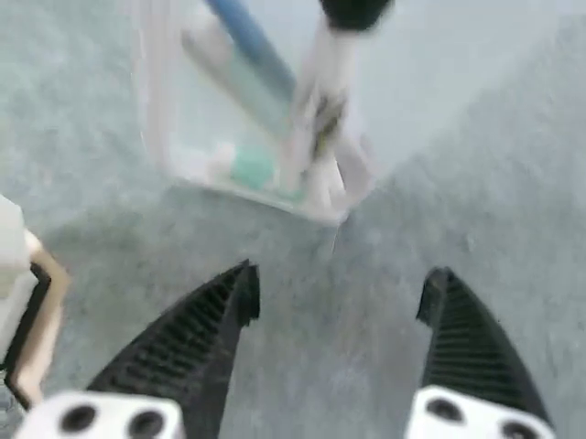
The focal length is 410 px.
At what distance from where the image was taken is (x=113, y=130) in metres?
0.276

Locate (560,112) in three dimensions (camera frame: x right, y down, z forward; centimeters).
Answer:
(20.0, -7.4, 30.5)

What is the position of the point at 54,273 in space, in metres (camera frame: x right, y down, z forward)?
(-0.139, 0.035, 0.247)

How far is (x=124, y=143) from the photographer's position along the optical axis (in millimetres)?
274

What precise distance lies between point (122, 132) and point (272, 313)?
0.506 ft

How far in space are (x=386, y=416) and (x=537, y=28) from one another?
310 millimetres

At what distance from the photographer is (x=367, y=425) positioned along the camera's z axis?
0.768 ft

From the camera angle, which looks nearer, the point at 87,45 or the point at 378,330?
the point at 378,330

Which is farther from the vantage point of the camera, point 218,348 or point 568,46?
point 568,46

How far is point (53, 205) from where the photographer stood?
0.258m

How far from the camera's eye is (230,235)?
0.261 m

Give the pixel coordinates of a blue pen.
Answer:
[243, 37]

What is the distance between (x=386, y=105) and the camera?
0.972 ft

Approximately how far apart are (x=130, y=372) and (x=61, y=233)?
0.199 meters

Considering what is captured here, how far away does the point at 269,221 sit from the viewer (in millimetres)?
265

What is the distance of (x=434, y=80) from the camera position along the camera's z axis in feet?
1.002

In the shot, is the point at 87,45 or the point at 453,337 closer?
the point at 453,337

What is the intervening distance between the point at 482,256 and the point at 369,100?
0.429ft
